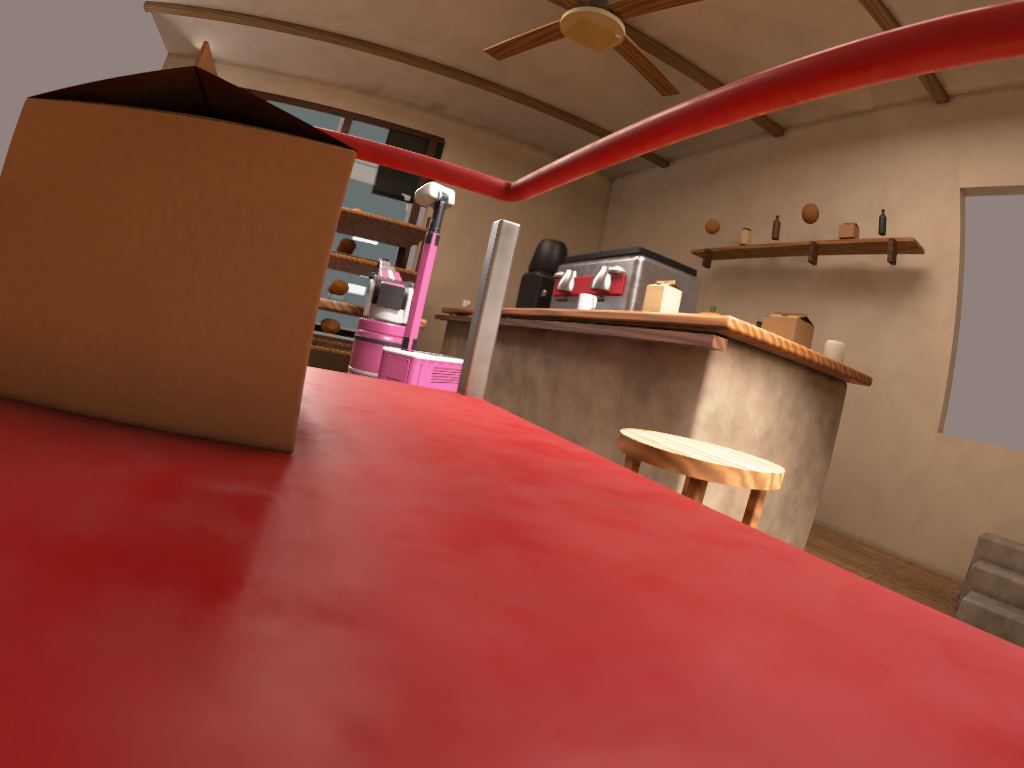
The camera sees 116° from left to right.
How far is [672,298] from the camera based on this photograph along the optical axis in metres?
1.993

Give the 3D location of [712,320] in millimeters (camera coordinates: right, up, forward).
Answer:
(677, 214, 1612)

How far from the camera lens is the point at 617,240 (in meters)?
6.556

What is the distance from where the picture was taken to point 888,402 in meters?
2.978

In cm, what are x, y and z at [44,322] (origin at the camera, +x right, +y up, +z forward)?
(-20.7, 2.7, 15.6)

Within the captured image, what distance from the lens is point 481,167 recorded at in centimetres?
605.7

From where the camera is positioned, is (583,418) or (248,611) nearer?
(248,611)

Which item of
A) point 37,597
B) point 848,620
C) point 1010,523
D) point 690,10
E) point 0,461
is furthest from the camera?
point 690,10

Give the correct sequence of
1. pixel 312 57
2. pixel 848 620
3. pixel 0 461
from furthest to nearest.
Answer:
1. pixel 312 57
2. pixel 848 620
3. pixel 0 461

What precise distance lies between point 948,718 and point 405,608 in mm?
147

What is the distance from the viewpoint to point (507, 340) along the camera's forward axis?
3234mm

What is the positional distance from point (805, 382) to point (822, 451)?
0.406 meters

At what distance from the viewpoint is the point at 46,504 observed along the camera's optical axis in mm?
96

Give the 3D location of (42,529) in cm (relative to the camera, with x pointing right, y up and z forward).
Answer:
(-11.8, -3.6, 8.4)

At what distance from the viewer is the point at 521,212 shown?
20.887 ft

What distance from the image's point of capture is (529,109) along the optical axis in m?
5.194

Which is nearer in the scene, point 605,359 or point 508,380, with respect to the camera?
point 605,359

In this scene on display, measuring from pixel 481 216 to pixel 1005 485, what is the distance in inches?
237.84

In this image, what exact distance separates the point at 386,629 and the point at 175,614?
47 mm

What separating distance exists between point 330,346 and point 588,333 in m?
3.090

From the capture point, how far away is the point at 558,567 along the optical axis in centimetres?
15.9

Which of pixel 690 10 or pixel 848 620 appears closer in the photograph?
pixel 848 620

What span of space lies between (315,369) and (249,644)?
0.514 meters
